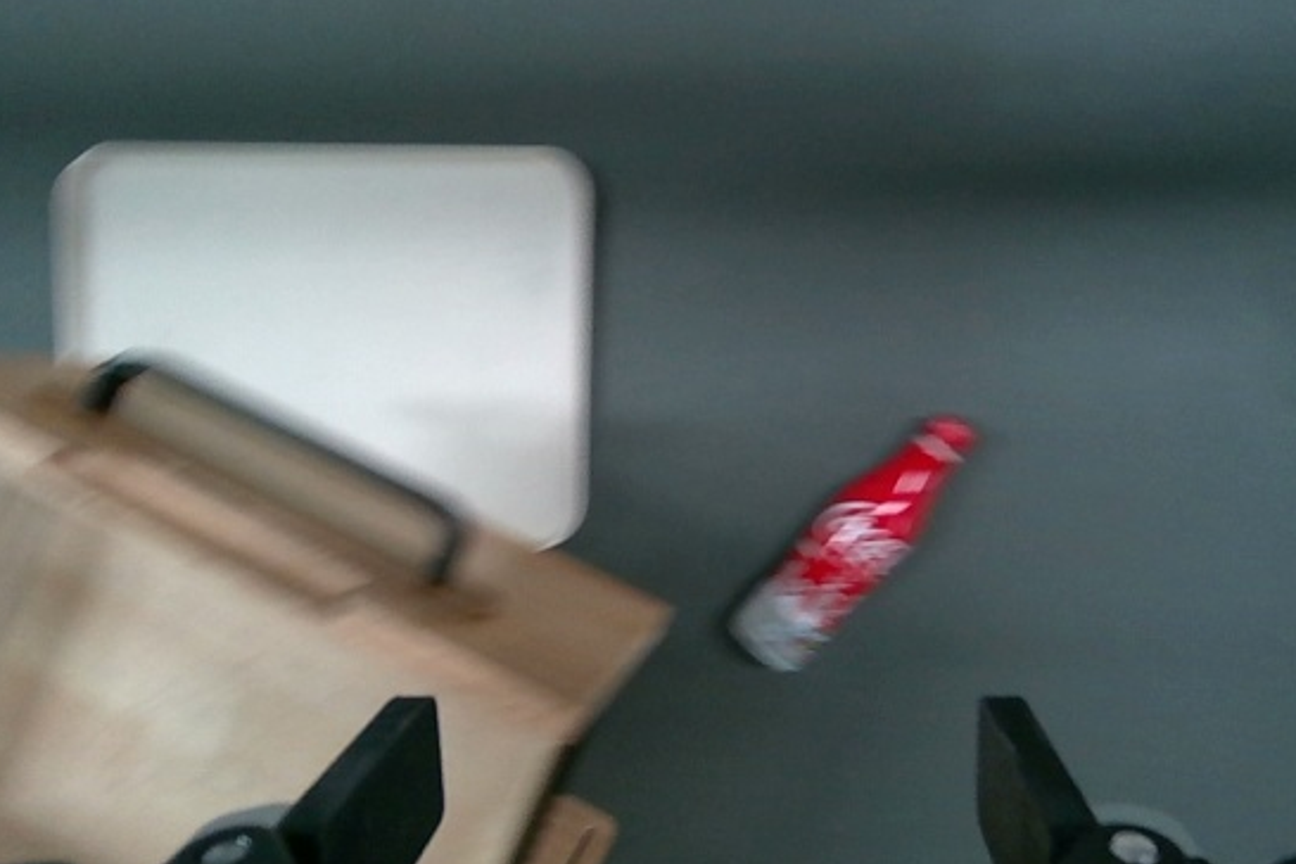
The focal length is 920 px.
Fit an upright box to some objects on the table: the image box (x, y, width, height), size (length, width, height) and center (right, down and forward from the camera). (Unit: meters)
1. red bottle: [731, 418, 245, 251]; [0.195, 0.054, 0.042]; [0.131, 0.067, 0.573] m

